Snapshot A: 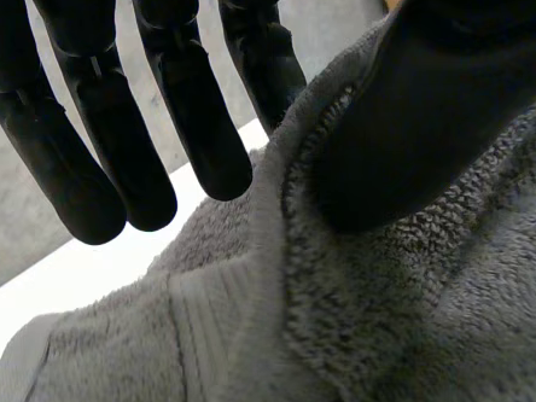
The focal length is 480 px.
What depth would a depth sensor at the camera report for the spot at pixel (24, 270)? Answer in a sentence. The camera is separated from the spot at pixel (24, 270) by 0.539 m.
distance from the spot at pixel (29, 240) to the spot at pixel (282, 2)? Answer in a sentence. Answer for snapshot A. The Euclidean distance from the spot at pixel (29, 240) to the spot at pixel (282, 2) measures 0.689 m.
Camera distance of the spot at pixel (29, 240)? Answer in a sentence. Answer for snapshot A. The camera depth at the spot at pixel (29, 240) is 0.552 m.
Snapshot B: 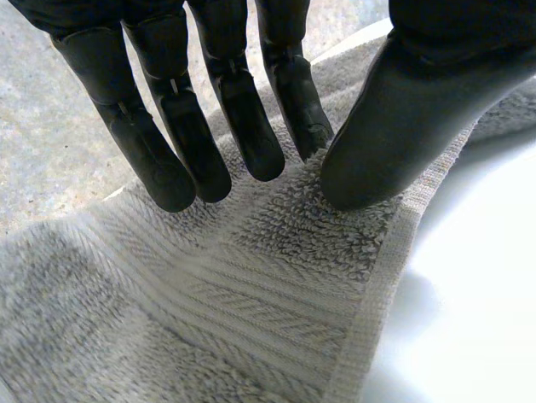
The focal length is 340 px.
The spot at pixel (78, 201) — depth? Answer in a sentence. In this image, the depth of the spot at pixel (78, 201) is roughly 0.475 m.
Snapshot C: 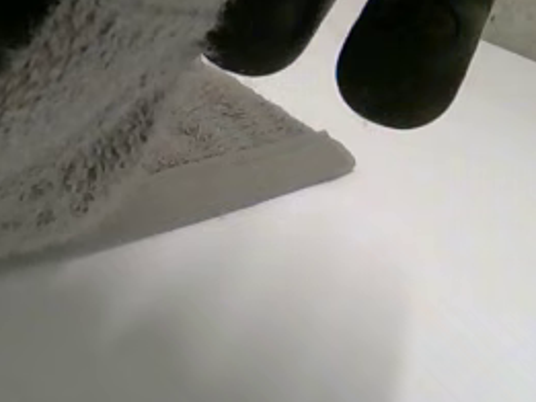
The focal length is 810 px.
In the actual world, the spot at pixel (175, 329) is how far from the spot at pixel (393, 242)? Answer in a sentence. The 3D distance between the spot at pixel (175, 329) and the spot at pixel (393, 242) comes to 0.107 m.
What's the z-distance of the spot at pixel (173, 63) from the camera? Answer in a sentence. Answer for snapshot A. Relative to the camera, the spot at pixel (173, 63) sits at a depth of 0.142 m.
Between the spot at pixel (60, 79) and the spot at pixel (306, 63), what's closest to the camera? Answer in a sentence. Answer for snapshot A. Between the spot at pixel (60, 79) and the spot at pixel (306, 63), the one that comes first in depth is the spot at pixel (60, 79).
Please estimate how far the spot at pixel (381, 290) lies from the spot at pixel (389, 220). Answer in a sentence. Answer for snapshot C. The spot at pixel (381, 290) and the spot at pixel (389, 220) are 0.047 m apart.
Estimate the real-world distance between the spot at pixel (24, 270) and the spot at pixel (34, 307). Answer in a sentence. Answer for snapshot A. The actual distance between the spot at pixel (24, 270) and the spot at pixel (34, 307) is close to 0.172 m.
